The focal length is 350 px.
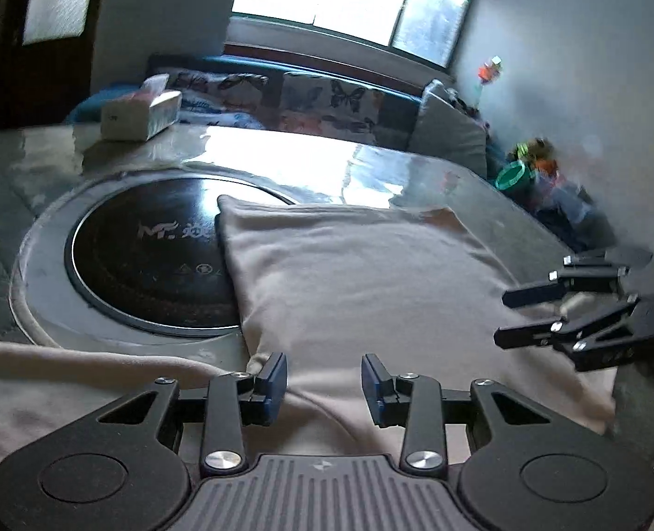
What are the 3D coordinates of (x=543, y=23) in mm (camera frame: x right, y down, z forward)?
(1576, -1779, 1676)

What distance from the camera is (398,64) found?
2.470 meters

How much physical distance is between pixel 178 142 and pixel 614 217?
217.0 centimetres

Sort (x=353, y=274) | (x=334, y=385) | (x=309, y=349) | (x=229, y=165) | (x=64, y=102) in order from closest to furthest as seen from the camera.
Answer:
1. (x=334, y=385)
2. (x=309, y=349)
3. (x=353, y=274)
4. (x=229, y=165)
5. (x=64, y=102)

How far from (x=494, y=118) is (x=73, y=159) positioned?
2.747 meters

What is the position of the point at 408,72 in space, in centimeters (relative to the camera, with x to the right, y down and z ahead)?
(68.7, -162.9, 253.2)

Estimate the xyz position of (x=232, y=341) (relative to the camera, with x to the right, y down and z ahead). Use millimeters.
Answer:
(-53, 42, 185)

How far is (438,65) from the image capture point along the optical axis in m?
2.625

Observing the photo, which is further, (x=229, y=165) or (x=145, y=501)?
(x=229, y=165)

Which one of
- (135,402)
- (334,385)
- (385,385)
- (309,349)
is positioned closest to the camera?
(135,402)

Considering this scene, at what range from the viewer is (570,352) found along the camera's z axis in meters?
0.168

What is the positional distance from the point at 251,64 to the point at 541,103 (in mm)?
1908

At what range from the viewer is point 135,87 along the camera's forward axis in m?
1.282

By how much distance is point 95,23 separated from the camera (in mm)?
1157

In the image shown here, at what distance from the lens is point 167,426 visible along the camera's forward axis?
0.072 metres

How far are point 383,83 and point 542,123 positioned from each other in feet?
3.933

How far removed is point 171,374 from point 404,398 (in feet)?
0.340

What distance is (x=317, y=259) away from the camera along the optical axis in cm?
26.8

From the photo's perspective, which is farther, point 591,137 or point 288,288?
point 591,137

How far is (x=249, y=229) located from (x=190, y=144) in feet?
0.742

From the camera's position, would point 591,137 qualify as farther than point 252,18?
No

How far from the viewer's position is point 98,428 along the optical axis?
0.060 meters

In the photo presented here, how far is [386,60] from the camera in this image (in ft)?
7.942
